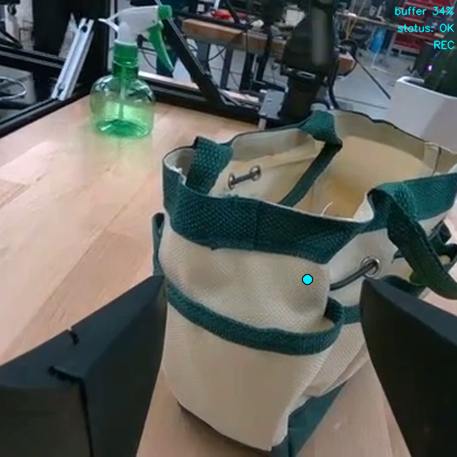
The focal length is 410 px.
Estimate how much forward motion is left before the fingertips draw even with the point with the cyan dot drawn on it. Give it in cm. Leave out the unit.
4.1
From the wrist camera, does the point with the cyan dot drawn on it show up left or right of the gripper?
right
